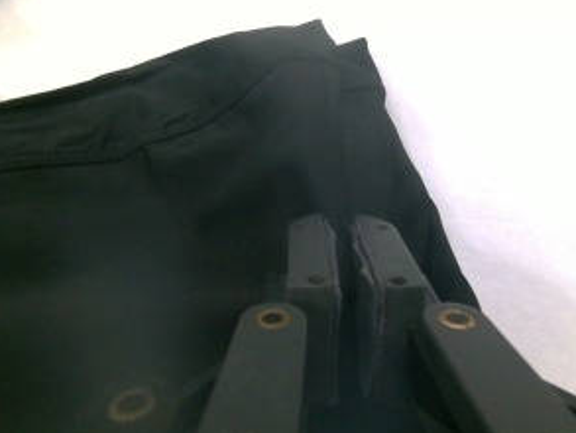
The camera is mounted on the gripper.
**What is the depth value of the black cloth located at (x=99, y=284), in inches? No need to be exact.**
6

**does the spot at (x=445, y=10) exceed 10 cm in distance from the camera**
Yes.

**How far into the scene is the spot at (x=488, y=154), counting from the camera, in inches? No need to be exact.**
6

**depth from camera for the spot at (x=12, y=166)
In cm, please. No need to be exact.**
18

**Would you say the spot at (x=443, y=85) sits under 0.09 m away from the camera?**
No.

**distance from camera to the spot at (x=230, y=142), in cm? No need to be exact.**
17

